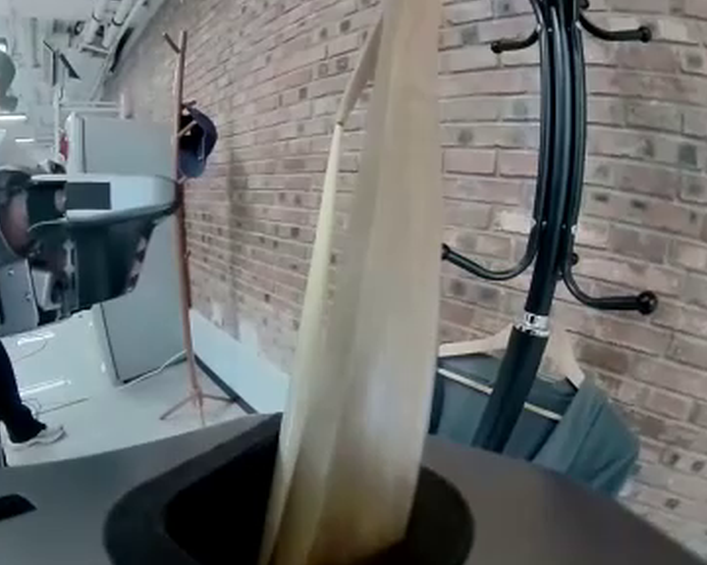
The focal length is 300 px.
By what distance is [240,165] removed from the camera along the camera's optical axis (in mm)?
1153

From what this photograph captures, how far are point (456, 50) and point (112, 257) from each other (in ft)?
2.588

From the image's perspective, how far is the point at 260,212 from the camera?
3.715 ft

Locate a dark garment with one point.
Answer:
(548, 428)

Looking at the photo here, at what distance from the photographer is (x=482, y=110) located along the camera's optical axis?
59.4cm

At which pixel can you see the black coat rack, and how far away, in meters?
(566, 142), 0.302 meters

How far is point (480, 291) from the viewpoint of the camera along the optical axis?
70.0 centimetres

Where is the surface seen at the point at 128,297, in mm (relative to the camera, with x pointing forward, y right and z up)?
(1363, -1238, -97)

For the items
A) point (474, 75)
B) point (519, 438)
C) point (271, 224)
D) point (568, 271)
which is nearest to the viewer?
point (568, 271)

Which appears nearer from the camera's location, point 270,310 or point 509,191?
point 509,191

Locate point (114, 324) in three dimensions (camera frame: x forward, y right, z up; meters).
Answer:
(1.315, -1.300, -0.254)

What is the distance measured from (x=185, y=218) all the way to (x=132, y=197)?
1.688 meters

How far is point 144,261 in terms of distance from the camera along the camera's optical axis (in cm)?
140.8

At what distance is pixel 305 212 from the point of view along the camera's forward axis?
0.981 metres

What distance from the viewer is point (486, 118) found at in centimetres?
59.5

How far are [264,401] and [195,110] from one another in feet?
4.355

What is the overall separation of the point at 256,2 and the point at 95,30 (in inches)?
78.91

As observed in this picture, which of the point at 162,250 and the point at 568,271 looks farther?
the point at 162,250

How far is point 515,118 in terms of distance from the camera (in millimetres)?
559

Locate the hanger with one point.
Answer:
(364, 297)
